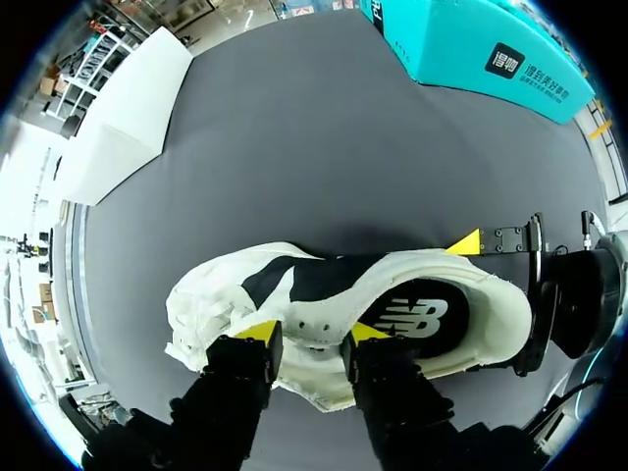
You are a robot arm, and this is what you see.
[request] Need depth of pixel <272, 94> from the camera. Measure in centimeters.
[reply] approx. 22.0 centimeters
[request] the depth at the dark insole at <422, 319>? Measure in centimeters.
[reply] approx. 13.0 centimeters
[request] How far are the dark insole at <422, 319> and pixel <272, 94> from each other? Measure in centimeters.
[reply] approx. 29.7 centimeters
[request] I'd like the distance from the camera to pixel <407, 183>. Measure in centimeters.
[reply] approx. 18.1 centimeters
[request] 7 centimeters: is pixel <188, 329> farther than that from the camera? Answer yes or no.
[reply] yes
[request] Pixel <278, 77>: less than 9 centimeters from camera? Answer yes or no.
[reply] no
